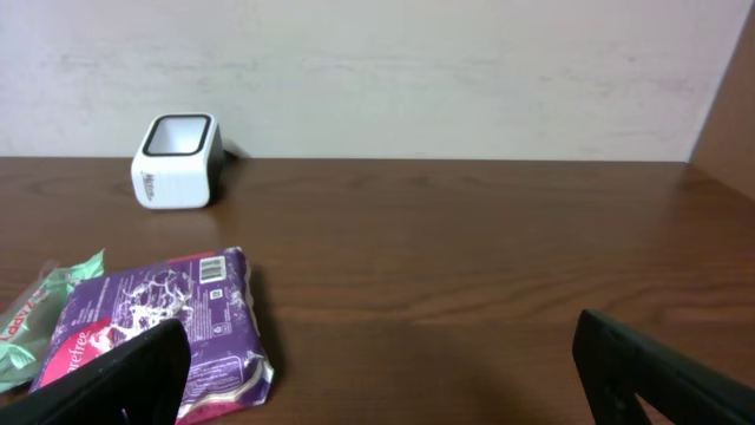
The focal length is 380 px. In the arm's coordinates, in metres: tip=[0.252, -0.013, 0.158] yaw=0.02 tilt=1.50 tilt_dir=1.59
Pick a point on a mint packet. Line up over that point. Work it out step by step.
Mint packet: pixel (30, 316)
Where the gripper would land: below the image
Gap right in the image: about -0.232 m
Gap up in the image: about 0.123 m
Image right, in the arm's axes = (cos(yaw), sin(yaw)) = (cos(0.02), sin(0.02)) = (1.000, 0.020)
Image up, in the arm's axes = (-sin(yaw), cos(yaw)) = (-0.020, 1.000)
Move = gap right * image right + gap up * image up = -0.232 * (1.000, 0.020) + 0.123 * (-0.020, 1.000) = (-0.234, 0.118) m
Target = tip + move = (0.252, -0.013) + (-0.234, 0.118) = (0.018, 0.105) m
Length of the move = sqrt((-0.234)^2 + 0.118^2) = 0.262 m
Lined up already (within 0.02 m)? 0.262 >= 0.02, so no
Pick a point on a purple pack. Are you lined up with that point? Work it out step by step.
Purple pack: pixel (192, 288)
Where the gripper would land: below the image
Gap right in the image: about -0.126 m
Gap up in the image: about 0.141 m
Image right, in the arm's axes = (cos(yaw), sin(yaw)) = (cos(0.02), sin(0.02)) = (1.000, 0.020)
Image up, in the arm's axes = (-sin(yaw), cos(yaw)) = (-0.020, 1.000)
Move = gap right * image right + gap up * image up = -0.126 * (1.000, 0.020) + 0.141 * (-0.020, 1.000) = (-0.129, 0.138) m
Target = tip + move = (0.252, -0.013) + (-0.129, 0.138) = (0.123, 0.125) m
Length of the move = sqrt((-0.129)^2 + 0.138^2) = 0.189 m
Lined up (within 0.02 m)? 0.189 >= 0.02, so no
